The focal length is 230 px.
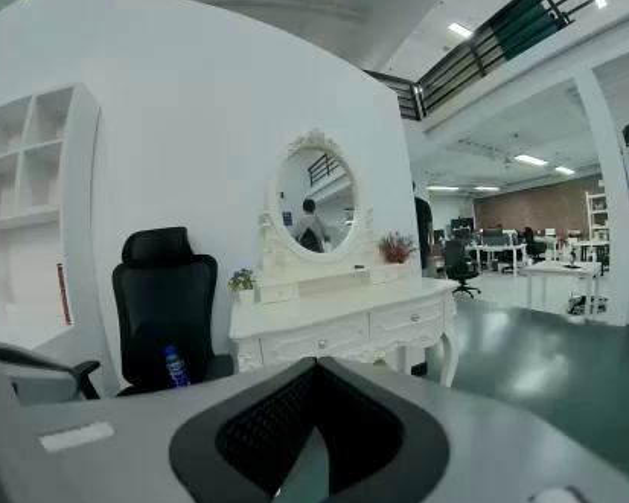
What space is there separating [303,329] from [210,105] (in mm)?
1156

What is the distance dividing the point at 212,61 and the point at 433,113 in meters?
3.255

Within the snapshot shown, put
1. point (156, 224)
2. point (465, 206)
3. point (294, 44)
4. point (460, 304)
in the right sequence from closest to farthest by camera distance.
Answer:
point (156, 224) → point (294, 44) → point (460, 304) → point (465, 206)

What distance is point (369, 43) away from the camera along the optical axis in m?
3.489

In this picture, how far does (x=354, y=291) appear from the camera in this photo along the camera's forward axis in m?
1.061

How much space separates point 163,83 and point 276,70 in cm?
62.9

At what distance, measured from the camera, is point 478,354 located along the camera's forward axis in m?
1.550

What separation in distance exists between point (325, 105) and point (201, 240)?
3.306 feet

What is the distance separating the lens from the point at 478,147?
3.389 meters

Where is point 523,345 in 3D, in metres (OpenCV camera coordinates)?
(1.759, 0.806, 1.466)

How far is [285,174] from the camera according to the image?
1.153m

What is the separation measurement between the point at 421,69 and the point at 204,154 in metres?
4.842

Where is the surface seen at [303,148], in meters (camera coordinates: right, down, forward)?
(-0.059, -0.542, 1.155)

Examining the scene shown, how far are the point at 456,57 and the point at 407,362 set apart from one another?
157.05 inches

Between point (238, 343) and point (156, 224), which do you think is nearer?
point (238, 343)

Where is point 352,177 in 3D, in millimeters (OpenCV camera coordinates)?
(211, -414, 1243)

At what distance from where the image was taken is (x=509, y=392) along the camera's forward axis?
1.017 meters

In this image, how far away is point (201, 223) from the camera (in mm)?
1017

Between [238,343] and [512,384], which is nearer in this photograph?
[238,343]

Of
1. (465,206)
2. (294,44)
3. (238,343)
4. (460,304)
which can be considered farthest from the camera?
(465,206)

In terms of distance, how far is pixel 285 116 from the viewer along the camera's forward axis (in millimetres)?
1140

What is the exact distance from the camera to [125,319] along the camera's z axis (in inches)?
33.88

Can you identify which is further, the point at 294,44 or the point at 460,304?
the point at 460,304
